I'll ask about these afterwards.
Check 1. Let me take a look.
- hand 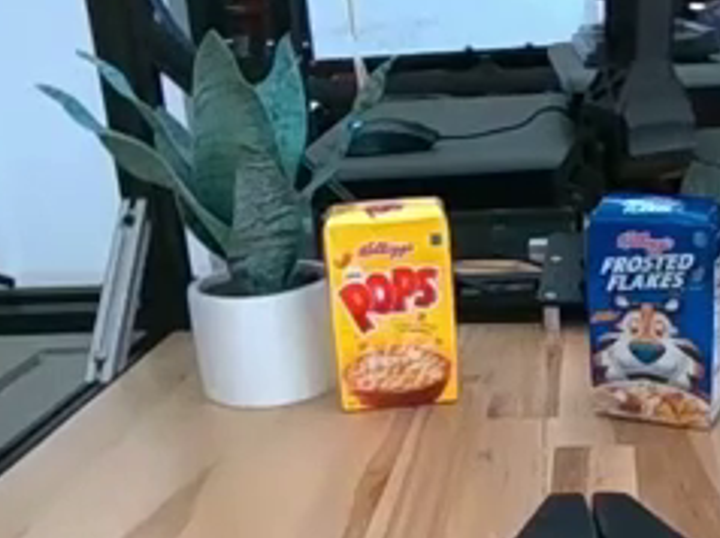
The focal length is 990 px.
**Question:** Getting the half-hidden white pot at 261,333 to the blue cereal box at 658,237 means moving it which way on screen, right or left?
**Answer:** right

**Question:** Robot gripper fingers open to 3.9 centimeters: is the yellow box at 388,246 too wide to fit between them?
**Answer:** yes

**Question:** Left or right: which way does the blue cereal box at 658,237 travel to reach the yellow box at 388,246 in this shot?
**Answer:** left

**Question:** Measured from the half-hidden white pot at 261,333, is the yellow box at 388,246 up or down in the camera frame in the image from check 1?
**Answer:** up

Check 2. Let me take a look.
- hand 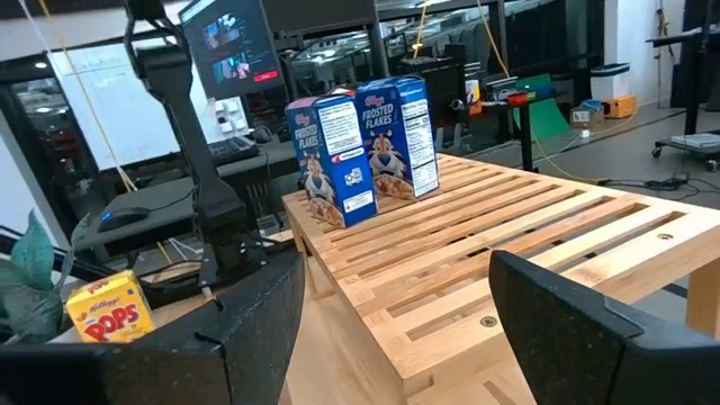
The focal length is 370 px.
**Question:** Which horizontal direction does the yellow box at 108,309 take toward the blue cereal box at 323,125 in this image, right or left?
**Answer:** right

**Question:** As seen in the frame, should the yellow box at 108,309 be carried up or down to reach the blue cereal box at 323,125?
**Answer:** up

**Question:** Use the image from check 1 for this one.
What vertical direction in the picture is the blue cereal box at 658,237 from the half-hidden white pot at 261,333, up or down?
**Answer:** up

